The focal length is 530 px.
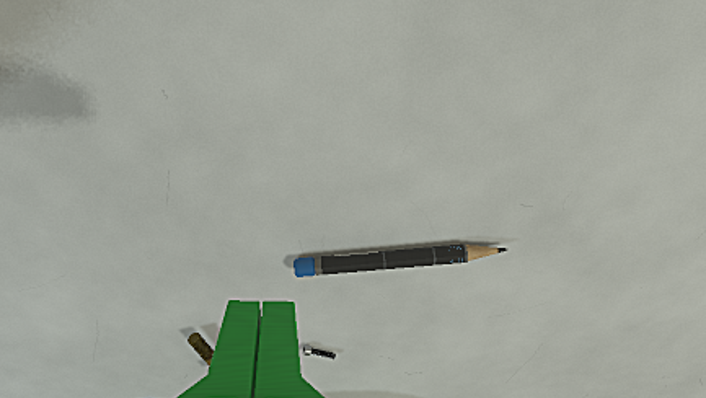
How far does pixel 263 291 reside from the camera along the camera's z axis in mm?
280

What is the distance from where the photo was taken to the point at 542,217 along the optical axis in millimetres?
263

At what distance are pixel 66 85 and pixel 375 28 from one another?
0.12m

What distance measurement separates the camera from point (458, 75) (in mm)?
216

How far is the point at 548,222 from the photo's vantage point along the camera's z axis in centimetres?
26.5

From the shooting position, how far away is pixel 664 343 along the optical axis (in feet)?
1.08

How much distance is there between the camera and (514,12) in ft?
0.67

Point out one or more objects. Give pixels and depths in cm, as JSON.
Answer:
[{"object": "bolt", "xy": [318, 353], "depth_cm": 30.8}, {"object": "pencil", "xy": [390, 260], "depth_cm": 26.2}]

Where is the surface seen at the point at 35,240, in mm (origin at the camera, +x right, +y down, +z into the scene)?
(-159, 21, 249)

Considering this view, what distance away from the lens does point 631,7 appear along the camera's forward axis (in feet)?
0.68

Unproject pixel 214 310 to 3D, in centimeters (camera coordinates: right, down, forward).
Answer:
(-7.8, 6.3, 28.7)

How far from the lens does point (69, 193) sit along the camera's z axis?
234 millimetres
